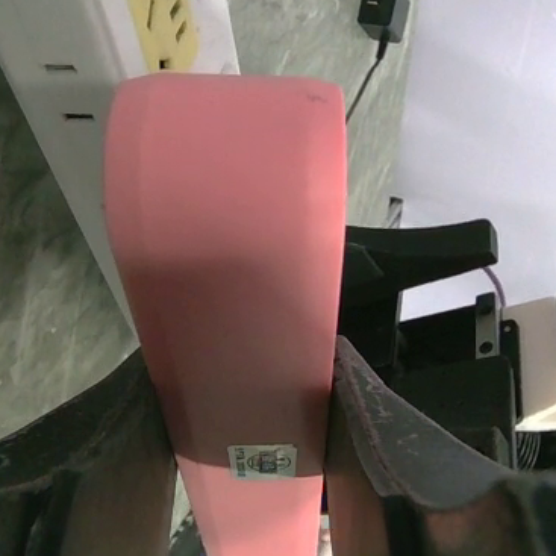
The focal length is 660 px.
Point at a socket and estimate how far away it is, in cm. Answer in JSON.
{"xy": [158, 38], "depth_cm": 16.7}
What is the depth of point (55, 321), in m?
0.242
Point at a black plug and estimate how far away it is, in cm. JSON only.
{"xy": [385, 3], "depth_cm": 47.7}
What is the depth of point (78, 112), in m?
0.160
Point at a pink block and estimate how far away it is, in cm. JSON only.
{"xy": [224, 194], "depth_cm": 8.5}
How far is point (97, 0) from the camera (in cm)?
14.1
